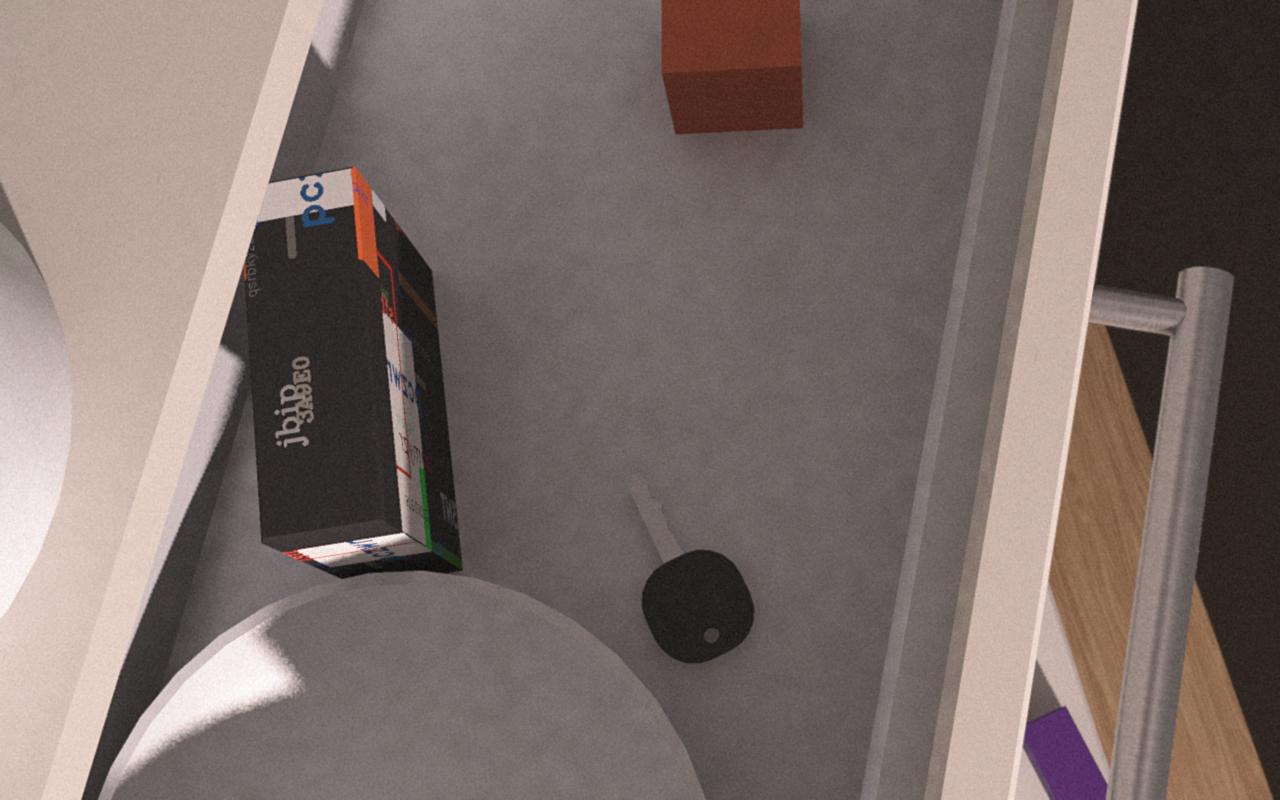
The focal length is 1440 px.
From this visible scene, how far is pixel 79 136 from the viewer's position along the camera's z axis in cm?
25.7

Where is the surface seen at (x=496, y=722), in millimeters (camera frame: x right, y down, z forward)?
(-35, 79, 352)

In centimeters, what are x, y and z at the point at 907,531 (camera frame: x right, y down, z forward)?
(6.7, 3.3, 35.7)

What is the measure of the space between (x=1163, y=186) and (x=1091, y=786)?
855mm

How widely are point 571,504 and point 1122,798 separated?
0.154 meters

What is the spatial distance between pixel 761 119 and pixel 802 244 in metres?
0.036

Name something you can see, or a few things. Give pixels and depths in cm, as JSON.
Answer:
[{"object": "cube", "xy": [732, 65], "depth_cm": 35.8}, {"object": "key", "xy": [690, 592], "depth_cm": 35.6}]

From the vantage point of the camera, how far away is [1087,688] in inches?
59.96

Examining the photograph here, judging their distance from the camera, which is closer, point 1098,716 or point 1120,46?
point 1120,46

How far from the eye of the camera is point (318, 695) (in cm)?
35.3

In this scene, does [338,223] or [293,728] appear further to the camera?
[293,728]

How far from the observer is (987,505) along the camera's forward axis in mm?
236

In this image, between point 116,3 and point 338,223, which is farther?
point 338,223

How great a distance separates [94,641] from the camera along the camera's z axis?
9.20 inches

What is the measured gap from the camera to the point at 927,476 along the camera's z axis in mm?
290

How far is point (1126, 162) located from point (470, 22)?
3.695 feet

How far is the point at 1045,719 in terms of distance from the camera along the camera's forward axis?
605mm

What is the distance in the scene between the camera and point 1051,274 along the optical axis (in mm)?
244
